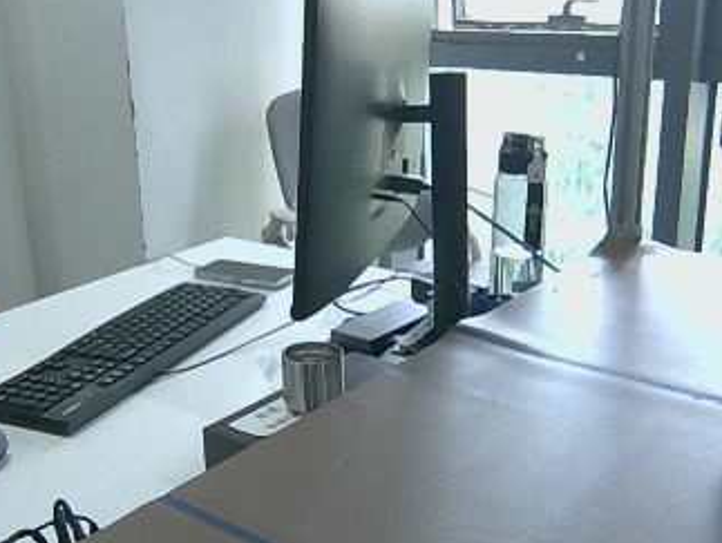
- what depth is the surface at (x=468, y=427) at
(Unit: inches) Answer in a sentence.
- It's about 33.4 inches away.
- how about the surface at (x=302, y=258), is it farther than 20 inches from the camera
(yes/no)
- yes
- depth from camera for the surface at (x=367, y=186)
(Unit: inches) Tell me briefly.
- About 43.7 inches.
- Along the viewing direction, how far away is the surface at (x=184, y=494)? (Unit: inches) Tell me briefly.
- Estimated at 29.3 inches.
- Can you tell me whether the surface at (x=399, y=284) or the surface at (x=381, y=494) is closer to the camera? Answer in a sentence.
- Pretty sure it's the surface at (x=381, y=494).
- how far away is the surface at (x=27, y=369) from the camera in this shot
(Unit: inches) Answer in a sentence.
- It's about 46.5 inches away.
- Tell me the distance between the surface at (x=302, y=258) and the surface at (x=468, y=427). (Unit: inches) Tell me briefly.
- Somewhere around 9.0 inches.
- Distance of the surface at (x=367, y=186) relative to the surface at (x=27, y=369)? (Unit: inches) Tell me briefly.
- Just about 17.6 inches.
